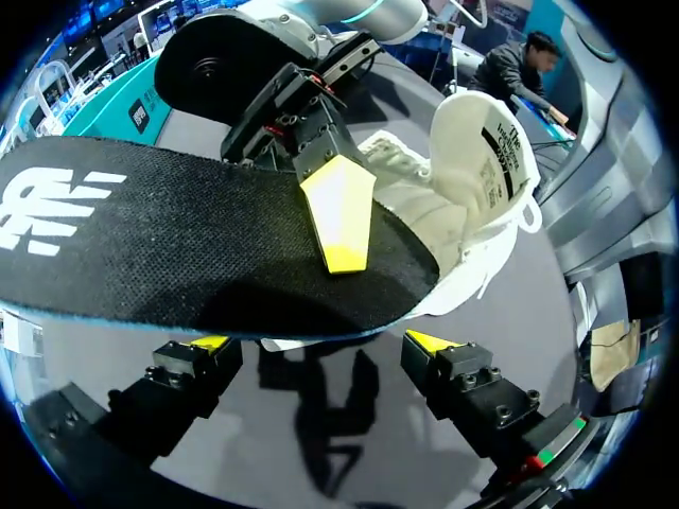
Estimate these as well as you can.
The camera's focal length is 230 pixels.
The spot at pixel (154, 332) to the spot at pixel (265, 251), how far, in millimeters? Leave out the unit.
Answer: 212
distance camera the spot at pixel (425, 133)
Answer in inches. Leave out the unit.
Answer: 11.7
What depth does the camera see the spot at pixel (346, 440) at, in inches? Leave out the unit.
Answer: 5.6
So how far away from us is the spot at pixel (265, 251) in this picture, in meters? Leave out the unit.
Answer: 0.061
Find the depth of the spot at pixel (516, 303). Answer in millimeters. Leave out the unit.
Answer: 195
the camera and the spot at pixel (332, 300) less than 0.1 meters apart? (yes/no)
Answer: Yes
